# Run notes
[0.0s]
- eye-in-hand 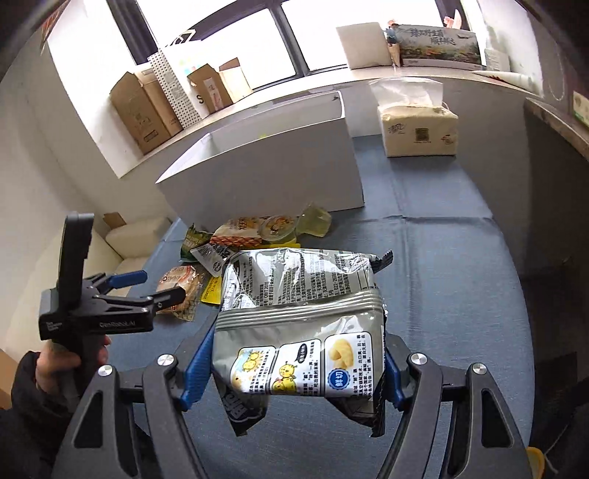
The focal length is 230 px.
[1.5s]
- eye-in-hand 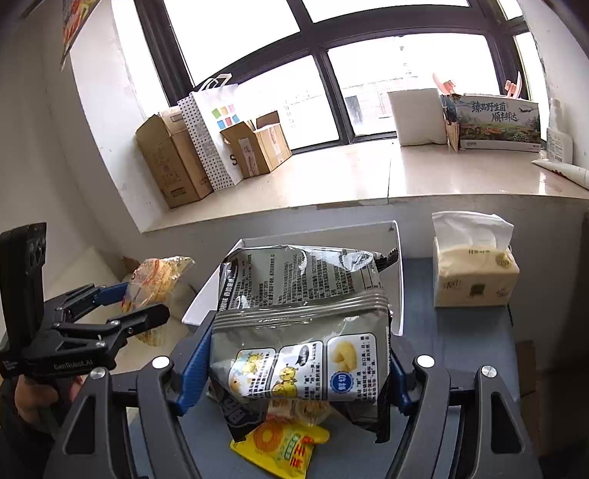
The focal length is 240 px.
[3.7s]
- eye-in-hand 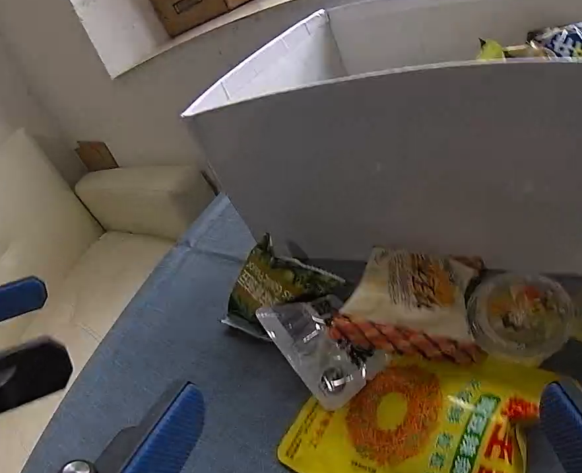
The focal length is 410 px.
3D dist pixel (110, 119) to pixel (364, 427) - 996 millimetres
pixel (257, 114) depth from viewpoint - 200 millimetres
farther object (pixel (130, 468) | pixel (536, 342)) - pixel (536, 342)
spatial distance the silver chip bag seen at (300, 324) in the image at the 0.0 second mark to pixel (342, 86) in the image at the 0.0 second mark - 473 millimetres
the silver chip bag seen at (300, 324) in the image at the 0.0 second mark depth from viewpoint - 86 millimetres
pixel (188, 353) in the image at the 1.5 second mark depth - 76 millimetres
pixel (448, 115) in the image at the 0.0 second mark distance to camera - 239 millimetres
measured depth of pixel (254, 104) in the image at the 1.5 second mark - 940 millimetres
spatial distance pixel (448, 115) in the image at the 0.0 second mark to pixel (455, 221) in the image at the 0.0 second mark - 192 millimetres
